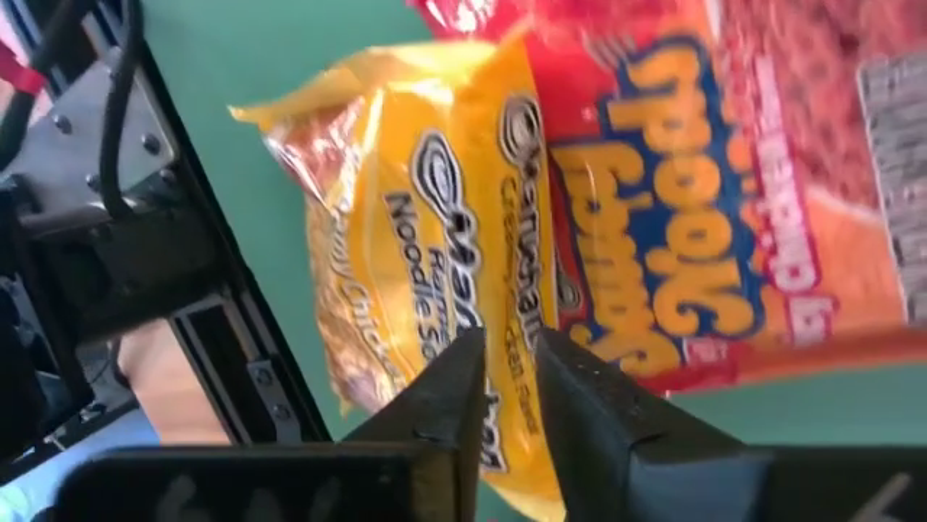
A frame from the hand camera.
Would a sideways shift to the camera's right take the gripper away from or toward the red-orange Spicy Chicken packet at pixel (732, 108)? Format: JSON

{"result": "toward"}

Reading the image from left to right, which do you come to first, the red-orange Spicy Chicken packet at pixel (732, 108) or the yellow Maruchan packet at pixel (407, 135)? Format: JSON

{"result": "the yellow Maruchan packet"}

